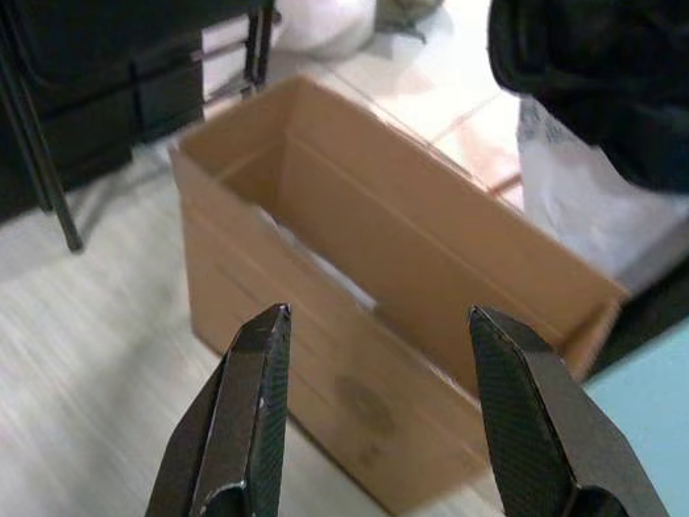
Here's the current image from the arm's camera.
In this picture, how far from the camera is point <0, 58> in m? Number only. 0.573
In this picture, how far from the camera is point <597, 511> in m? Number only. 0.068
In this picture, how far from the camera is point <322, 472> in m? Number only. 0.742
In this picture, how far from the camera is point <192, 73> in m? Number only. 0.928
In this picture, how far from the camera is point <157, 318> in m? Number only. 0.826
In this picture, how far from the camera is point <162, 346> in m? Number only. 0.804
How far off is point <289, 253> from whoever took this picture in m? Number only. 0.456
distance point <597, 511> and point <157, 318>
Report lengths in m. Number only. 0.826
